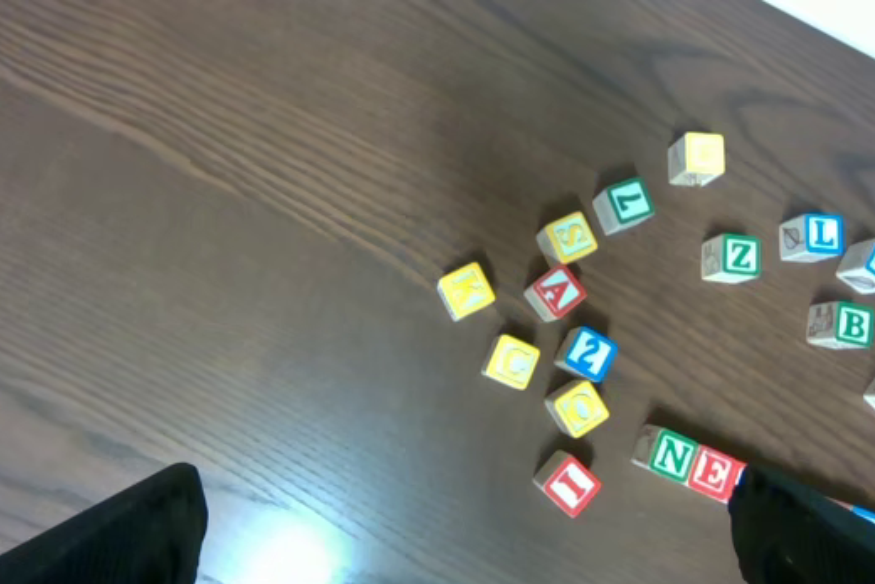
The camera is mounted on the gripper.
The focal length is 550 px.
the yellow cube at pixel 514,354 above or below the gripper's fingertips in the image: above
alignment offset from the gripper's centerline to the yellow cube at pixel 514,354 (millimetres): 35 to the right; 124 down
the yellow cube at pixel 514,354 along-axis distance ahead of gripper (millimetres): 250
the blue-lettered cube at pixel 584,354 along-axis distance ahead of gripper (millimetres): 255
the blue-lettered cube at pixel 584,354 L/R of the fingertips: right
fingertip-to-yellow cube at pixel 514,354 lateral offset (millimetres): 35 to the right
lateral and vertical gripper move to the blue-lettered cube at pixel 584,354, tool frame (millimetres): 84 to the right; 126 down
